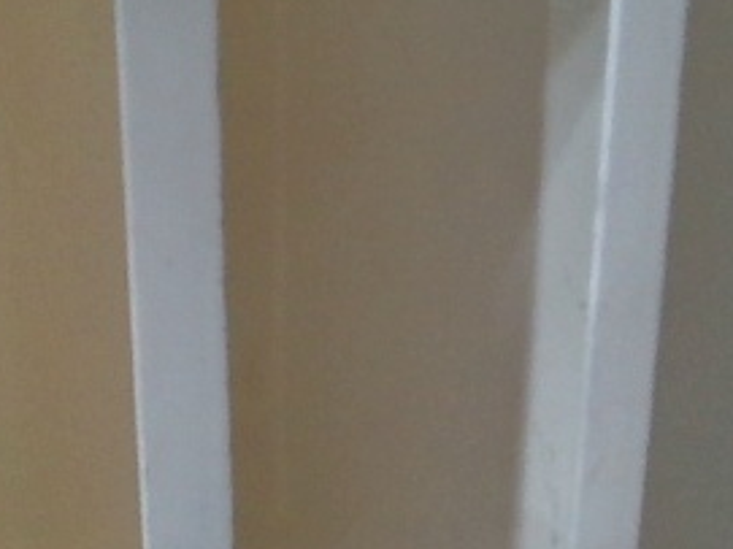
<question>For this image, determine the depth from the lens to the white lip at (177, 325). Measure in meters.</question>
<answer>The depth is 0.127 meters.</answer>
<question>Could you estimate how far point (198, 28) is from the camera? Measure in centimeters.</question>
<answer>Close to 12.0 centimeters.</answer>
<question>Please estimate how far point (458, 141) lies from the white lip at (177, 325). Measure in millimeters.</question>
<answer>Estimated: 79 millimeters.</answer>
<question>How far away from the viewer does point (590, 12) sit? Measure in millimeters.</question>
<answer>Roughly 152 millimeters.</answer>
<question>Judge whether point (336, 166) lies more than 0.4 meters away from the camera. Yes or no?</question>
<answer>No</answer>
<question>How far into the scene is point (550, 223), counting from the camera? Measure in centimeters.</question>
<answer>Point (550, 223) sits about 16.7 centimeters away.</answer>
